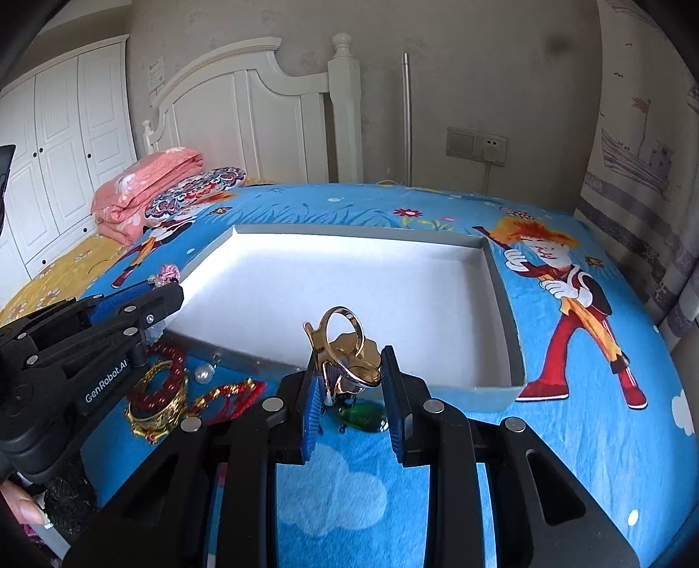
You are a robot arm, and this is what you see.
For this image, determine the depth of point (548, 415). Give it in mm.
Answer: Point (548, 415) appears at a camera distance of 129 mm.
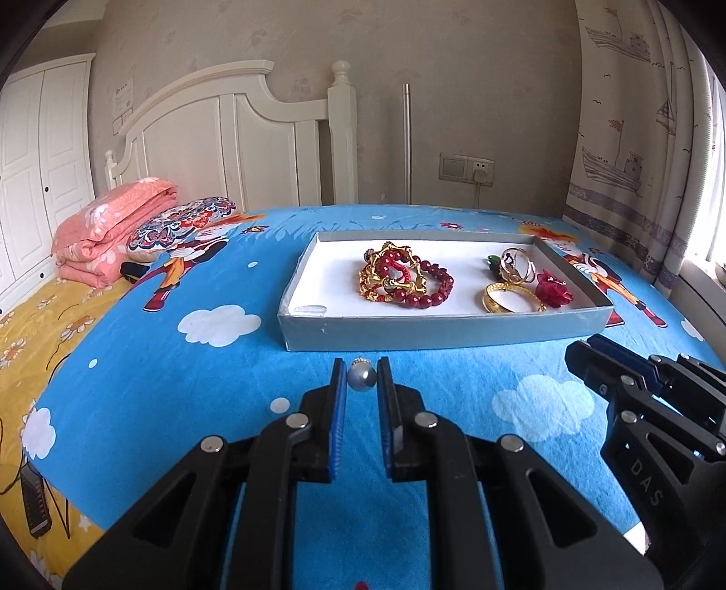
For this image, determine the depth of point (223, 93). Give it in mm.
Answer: Point (223, 93) appears at a camera distance of 732 mm.
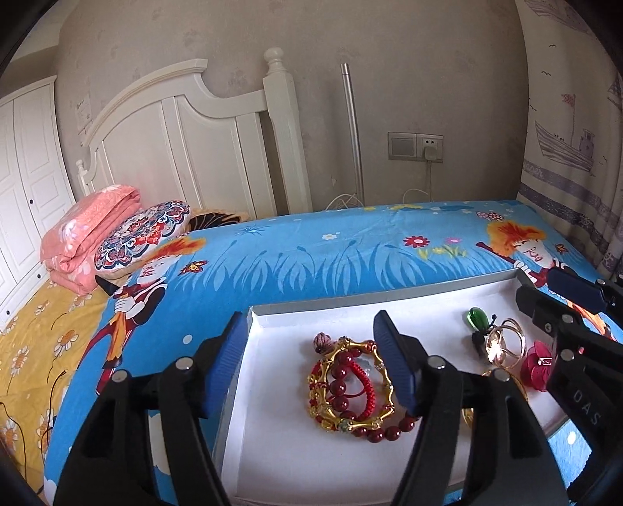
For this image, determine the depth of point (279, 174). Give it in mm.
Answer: Point (279, 174) appears at a camera distance of 760 mm.
